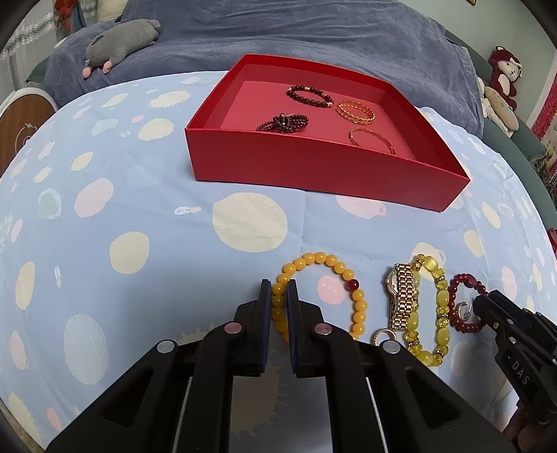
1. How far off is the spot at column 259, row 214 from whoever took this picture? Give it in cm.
Close to 15.5 cm.
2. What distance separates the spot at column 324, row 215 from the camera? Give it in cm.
About 16.2 cm from the camera.
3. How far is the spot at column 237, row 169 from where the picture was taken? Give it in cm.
Estimated at 15.7 cm.
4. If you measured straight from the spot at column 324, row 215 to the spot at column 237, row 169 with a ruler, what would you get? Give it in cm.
7.3 cm or so.
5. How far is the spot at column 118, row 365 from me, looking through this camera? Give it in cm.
Looks like 8.5 cm.
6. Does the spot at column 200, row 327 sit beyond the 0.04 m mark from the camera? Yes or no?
Yes.
